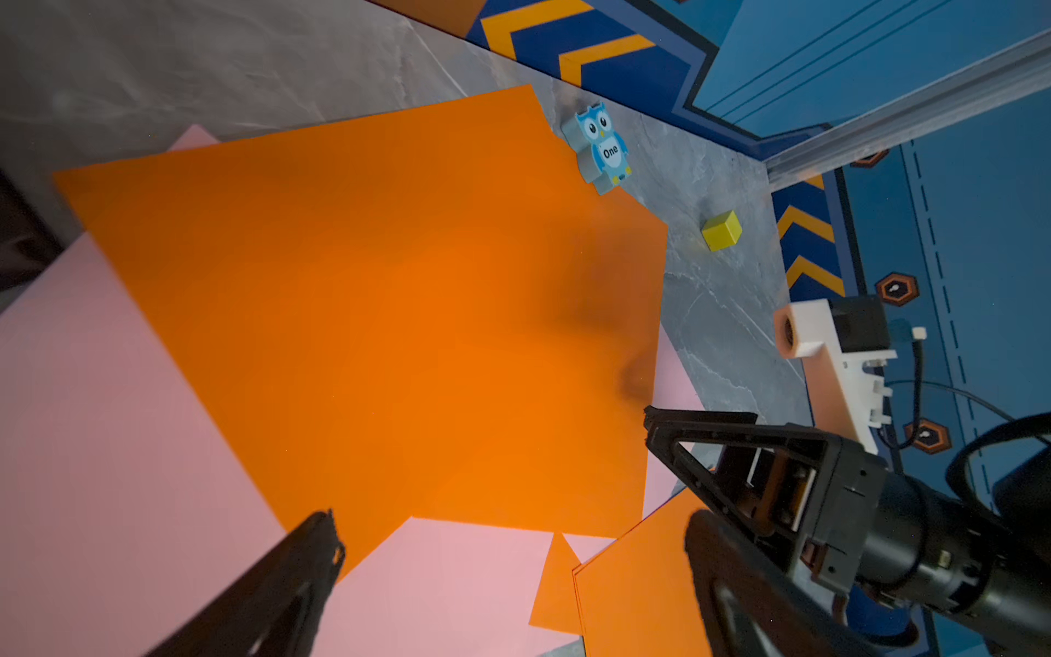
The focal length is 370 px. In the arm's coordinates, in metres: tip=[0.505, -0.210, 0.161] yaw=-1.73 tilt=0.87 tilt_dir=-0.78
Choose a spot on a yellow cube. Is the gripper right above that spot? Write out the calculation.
Yellow cube: at (720, 231)
Spot straight below the gripper: (374, 462)
Error right in the image ≈ 0.370 m
Error up in the image ≈ 0.214 m
Image right, in the arm's axes = (cos(yaw), sin(yaw)) = (cos(-1.73), sin(-1.73)) = (-0.159, -0.987)
Image up, in the arm's axes = (-sin(yaw), cos(yaw)) = (0.987, -0.159)
Move = error right * image right + error up * image up = 0.370 * (-0.159, -0.987) + 0.214 * (0.987, -0.159) = (0.152, -0.399) m
Target = tip + move = (0.505, -0.210) + (0.152, -0.399) = (0.657, -0.609) m
Length of the move = sqrt(0.152^2 + (-0.399)^2) = 0.427 m
Lined up (within 0.02 m)? 0.427 >= 0.02, so no
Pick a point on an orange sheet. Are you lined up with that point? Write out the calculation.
Orange sheet: at (396, 295)
Spot straight below the gripper: (374, 462)
Error right in the image ≈ 0.004 m
Error up in the image ≈ 0.092 m
Image right, in the arm's axes = (cos(yaw), sin(yaw)) = (cos(-1.73), sin(-1.73)) = (-0.159, -0.987)
Image up, in the arm's axes = (-sin(yaw), cos(yaw)) = (0.987, -0.159)
Move = error right * image right + error up * image up = 0.004 * (-0.159, -0.987) + 0.092 * (0.987, -0.159) = (0.090, -0.019) m
Target = tip + move = (0.505, -0.210) + (0.090, -0.019) = (0.595, -0.229) m
Length of the move = sqrt(0.090^2 + (-0.019)^2) = 0.092 m
Lined up (within 0.02 m)? 0.092 >= 0.02, so no
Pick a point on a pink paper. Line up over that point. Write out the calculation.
Pink paper: at (137, 518)
Spot straight below the gripper: (374, 462)
Error right in the image ≈ -0.095 m
Error up in the image ≈ -0.013 m
Image right, in the arm's axes = (cos(yaw), sin(yaw)) = (cos(-1.73), sin(-1.73)) = (-0.159, -0.987)
Image up, in the arm's axes = (-sin(yaw), cos(yaw)) = (0.987, -0.159)
Move = error right * image right + error up * image up = -0.095 * (-0.159, -0.987) + (-0.013) * (0.987, -0.159) = (0.002, 0.096) m
Target = tip + move = (0.505, -0.210) + (0.002, 0.096) = (0.507, -0.114) m
Length of the move = sqrt(0.002^2 + 0.096^2) = 0.096 m
Lined up to begin with (within 0.02 m)? 0.096 >= 0.02, so no
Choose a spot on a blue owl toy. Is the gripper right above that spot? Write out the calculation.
Blue owl toy: at (589, 133)
Spot straight below the gripper: (374, 462)
Error right in the image ≈ 0.158 m
Error up in the image ≈ 0.249 m
Image right, in the arm's axes = (cos(yaw), sin(yaw)) = (cos(-1.73), sin(-1.73)) = (-0.159, -0.987)
Image up, in the arm's axes = (-sin(yaw), cos(yaw)) = (0.987, -0.159)
Move = error right * image right + error up * image up = 0.158 * (-0.159, -0.987) + 0.249 * (0.987, -0.159) = (0.221, -0.196) m
Target = tip + move = (0.505, -0.210) + (0.221, -0.196) = (0.726, -0.406) m
Length of the move = sqrt(0.221^2 + (-0.196)^2) = 0.295 m
Lined up (within 0.02 m)? 0.295 >= 0.02, so no
